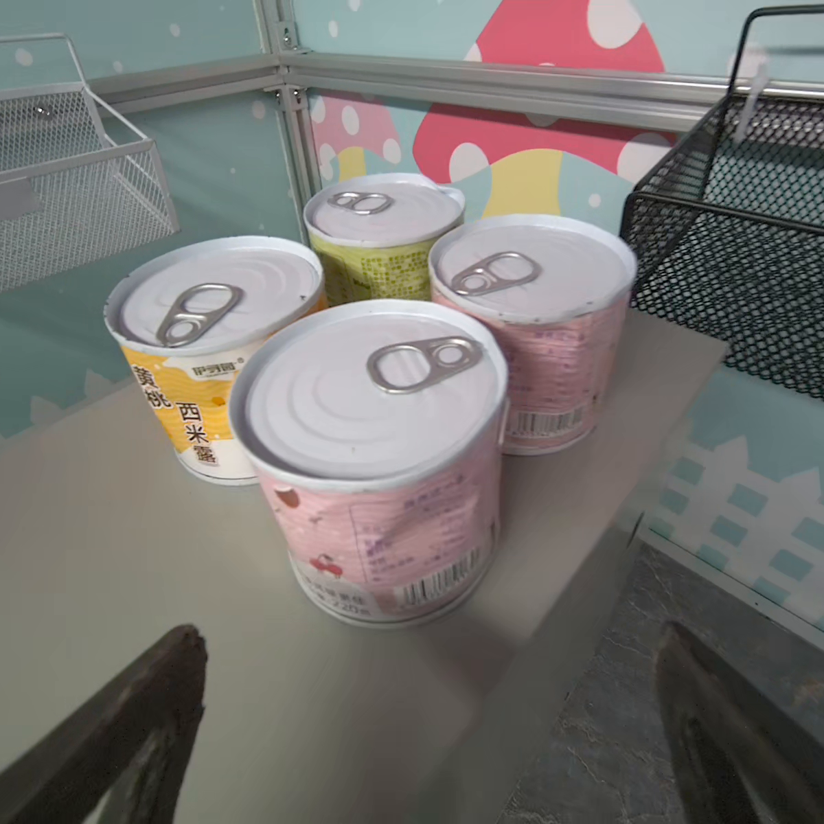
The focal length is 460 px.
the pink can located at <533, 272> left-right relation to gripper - Right
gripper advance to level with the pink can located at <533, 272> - 0.10 meters
